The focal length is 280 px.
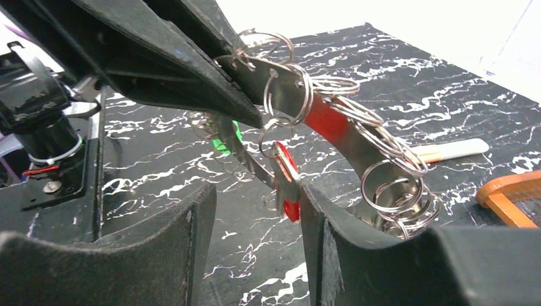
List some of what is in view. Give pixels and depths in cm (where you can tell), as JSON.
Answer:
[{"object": "red key", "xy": [290, 172], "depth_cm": 12.4}, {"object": "green key", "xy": [219, 146]}]

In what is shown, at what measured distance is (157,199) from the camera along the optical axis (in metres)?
0.34

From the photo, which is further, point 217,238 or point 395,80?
point 395,80

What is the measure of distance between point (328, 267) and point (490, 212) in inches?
13.06

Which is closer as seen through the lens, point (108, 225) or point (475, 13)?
point (108, 225)

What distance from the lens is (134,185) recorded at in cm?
35.8

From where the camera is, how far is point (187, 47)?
11.3cm

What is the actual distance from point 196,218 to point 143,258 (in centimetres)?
4.3

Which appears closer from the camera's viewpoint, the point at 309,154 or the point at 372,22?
the point at 309,154

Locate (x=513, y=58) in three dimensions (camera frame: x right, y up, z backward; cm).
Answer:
(45.5, 18.3, -51.4)

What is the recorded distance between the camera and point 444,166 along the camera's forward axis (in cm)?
36.7

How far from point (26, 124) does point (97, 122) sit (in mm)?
136

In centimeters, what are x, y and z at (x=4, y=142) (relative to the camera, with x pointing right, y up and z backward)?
(-41.7, 2.1, -42.8)

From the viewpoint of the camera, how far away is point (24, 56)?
12.19 inches

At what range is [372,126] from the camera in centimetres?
9.8

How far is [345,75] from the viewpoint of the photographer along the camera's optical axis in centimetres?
56.8

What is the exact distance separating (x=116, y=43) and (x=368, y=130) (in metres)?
0.12

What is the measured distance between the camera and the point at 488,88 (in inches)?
20.29
